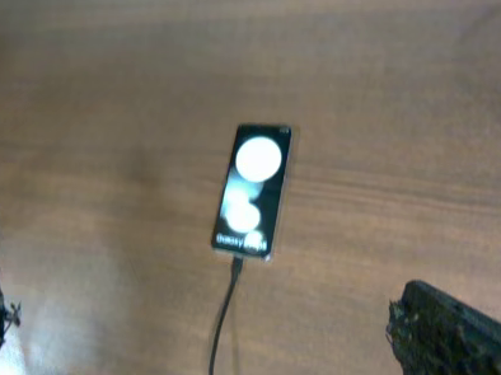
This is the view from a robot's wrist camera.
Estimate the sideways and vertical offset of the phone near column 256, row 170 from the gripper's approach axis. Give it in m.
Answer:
0.062 right / 0.168 down
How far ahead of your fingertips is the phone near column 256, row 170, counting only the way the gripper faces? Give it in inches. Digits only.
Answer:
14.9
